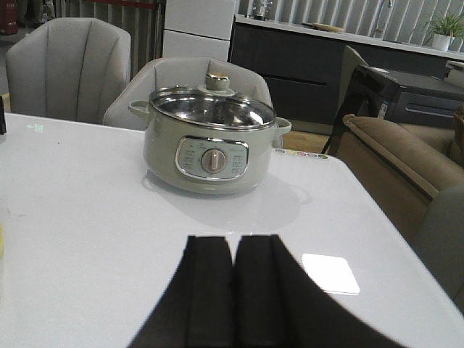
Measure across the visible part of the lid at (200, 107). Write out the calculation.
Real size ≈ 22.7 cm
Edge pixels: (150, 102), (275, 116)
Apparent size = sqrt((275 - 150)^2 + (116 - 102)^2) = 126 px
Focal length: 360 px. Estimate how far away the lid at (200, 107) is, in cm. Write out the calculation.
Distance = focal length * real size / apparent size = 360 * 22.7 / 126 = 64.9 cm
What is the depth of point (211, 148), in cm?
57.3
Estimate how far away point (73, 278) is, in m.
0.42
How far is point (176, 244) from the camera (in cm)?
50.8
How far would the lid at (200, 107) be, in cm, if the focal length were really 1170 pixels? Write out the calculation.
Distance = focal length * real size / apparent size = 1170 * 22.7 / 126 = 210.8 cm
